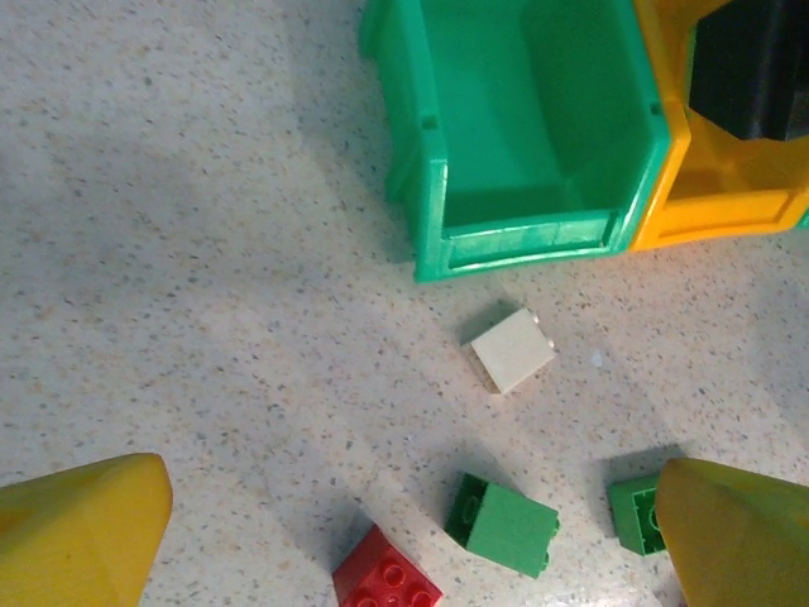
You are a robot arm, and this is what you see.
If you widened the canvas to add room next to the red brick located at x=386, y=586 on the side away from the cream brick located at x=512, y=350, which edge would you extend, left or right?
left
Sweeping the gripper from the image's left edge toward its right edge, which object does it meet first, the cream brick located at x=512, y=350 or the red brick located at x=386, y=586?
the red brick
If I draw an arrow from the small green brick located at x=502, y=521 to the gripper, does it point left or right?
left
Rotating the picture 90 degrees counterclockwise, which would sit farther left, the cream brick located at x=512, y=350 or the red brick located at x=386, y=586?
the cream brick
